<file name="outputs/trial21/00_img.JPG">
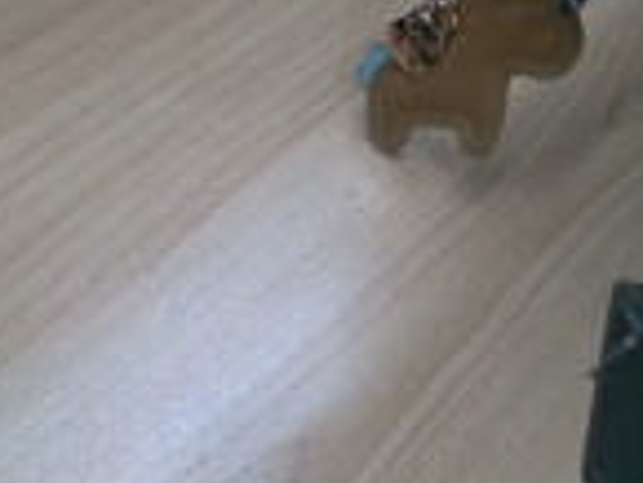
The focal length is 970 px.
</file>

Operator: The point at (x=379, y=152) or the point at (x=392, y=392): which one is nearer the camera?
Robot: The point at (x=392, y=392)
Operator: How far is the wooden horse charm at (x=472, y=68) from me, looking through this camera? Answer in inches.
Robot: 9.4 inches
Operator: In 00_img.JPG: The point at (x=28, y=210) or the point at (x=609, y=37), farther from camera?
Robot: The point at (x=609, y=37)
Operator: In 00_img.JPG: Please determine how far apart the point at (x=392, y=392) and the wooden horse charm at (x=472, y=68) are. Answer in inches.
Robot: 3.2 inches
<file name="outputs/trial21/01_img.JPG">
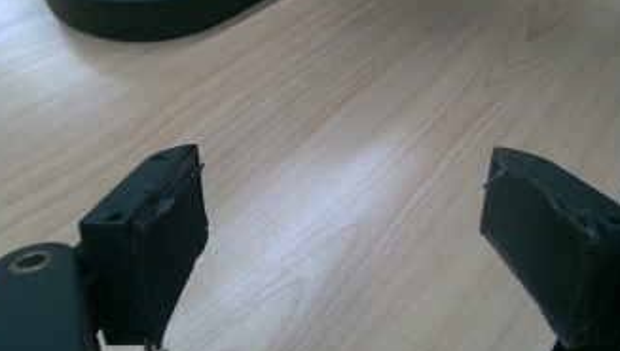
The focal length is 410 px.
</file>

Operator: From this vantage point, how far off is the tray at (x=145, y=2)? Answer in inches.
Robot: 9.8 inches
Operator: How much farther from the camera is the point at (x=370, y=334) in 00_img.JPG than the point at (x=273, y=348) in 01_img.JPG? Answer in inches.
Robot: 2.1 inches
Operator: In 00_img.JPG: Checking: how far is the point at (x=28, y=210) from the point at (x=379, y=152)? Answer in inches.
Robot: 3.6 inches
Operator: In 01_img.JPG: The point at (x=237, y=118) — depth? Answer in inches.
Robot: 9.3 inches
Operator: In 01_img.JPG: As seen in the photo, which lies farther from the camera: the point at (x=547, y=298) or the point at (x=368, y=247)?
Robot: The point at (x=368, y=247)
